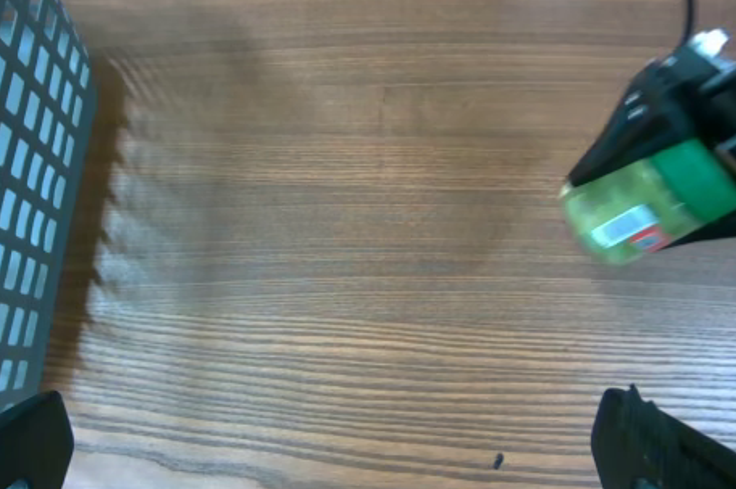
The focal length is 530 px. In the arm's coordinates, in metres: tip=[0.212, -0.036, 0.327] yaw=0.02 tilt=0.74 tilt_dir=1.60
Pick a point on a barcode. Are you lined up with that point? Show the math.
Barcode: pixel (635, 219)
Where the gripper would land if lowered vertically: (336, 394)
Gap right in the image ≈ 0.179 m
Gap up in the image ≈ 0.104 m
Image right, in the arm's axes = (cos(yaw), sin(yaw)) = (cos(0.02), sin(0.02)) = (1.000, 0.020)
Image up, in the arm's axes = (-sin(yaw), cos(yaw)) = (-0.020, 1.000)
Move = gap right * image right + gap up * image up = 0.179 * (1.000, 0.020) + 0.104 * (-0.020, 1.000) = (0.177, 0.108) m
New position = tip + move = (0.212, -0.036) + (0.177, 0.108) = (0.389, 0.072) m
Length of the move = sqrt(0.177^2 + 0.108^2) = 0.207 m
Lined up (within 0.02 m)? 0.207 >= 0.02, so no
